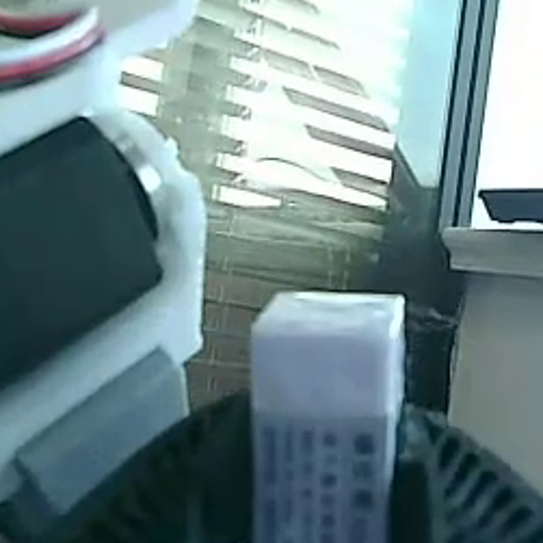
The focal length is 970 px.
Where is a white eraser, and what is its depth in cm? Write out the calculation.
Pixel: (327, 541)
Edge pixels: (254, 525), (390, 525)
Apparent size = 390 - 254 = 136 px
Real size ≈ 1.6 cm
Depth = focal length * real size / apparent size = 970 * 1.6 / 136 = 11.4 cm
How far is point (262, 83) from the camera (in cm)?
70.9
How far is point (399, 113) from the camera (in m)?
0.769
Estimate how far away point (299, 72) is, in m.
0.726
